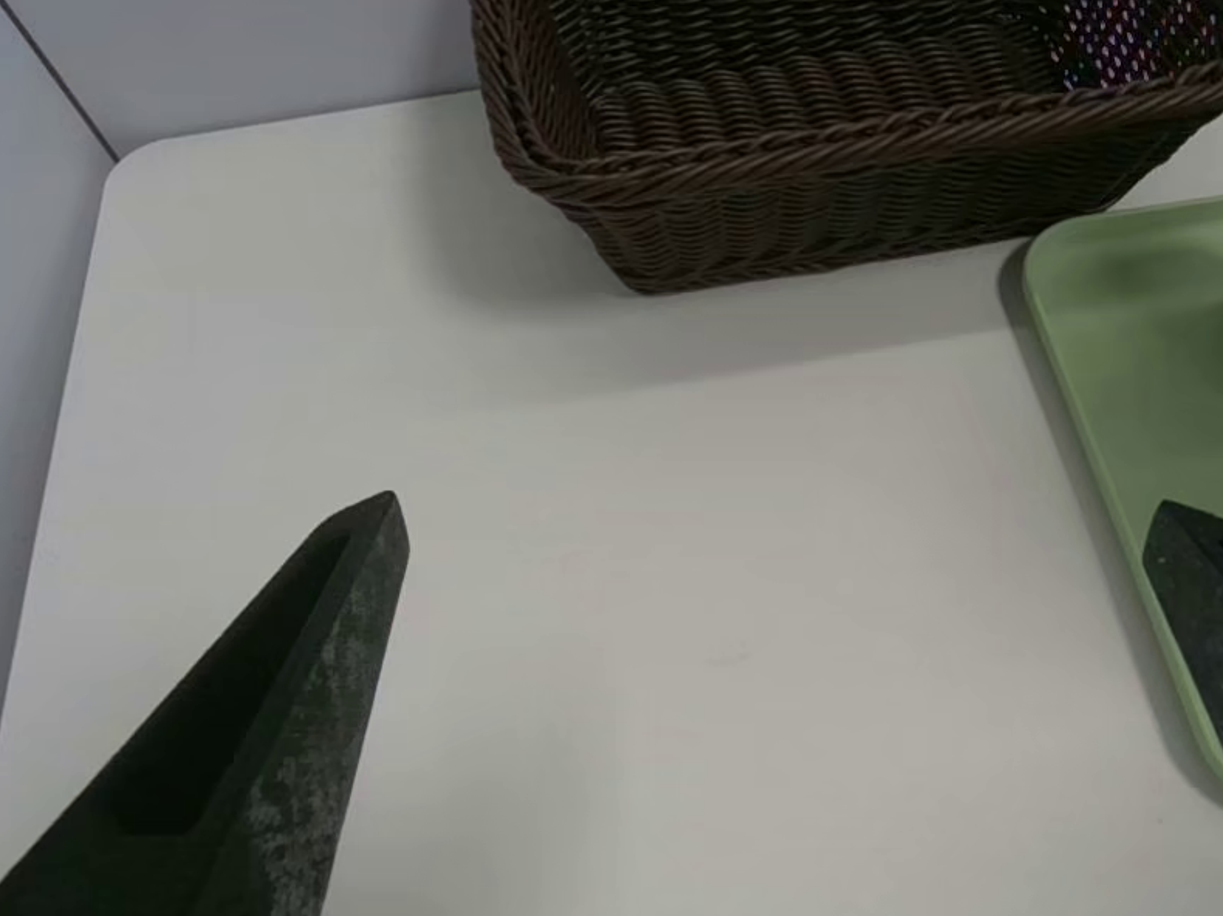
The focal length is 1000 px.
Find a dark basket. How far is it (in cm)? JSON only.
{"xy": [852, 155], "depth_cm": 34.4}
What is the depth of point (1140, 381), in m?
0.407
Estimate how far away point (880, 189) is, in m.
0.388
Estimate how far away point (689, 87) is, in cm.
49.7
